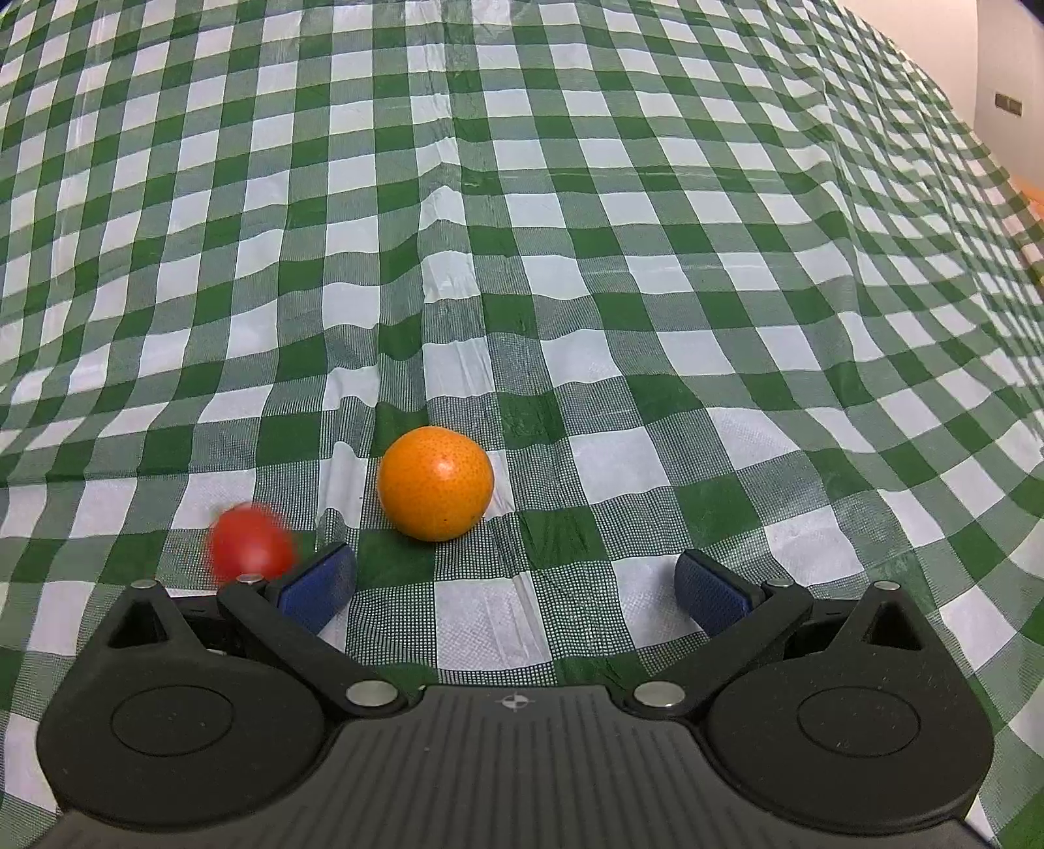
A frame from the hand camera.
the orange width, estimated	39 mm.
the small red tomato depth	121 mm.
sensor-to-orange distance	150 mm.
